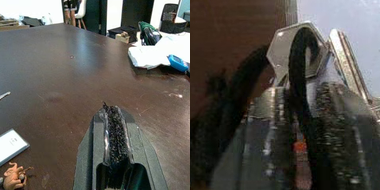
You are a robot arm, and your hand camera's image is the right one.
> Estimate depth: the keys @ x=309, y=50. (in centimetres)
~12.5 cm.
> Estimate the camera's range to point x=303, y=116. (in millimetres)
~103 mm.
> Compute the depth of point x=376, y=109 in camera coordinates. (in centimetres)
~11.2 cm.
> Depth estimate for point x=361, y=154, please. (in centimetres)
~7.3 cm.
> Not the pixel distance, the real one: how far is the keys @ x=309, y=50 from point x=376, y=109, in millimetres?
~31 mm.
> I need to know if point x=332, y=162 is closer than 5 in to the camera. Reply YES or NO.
YES.
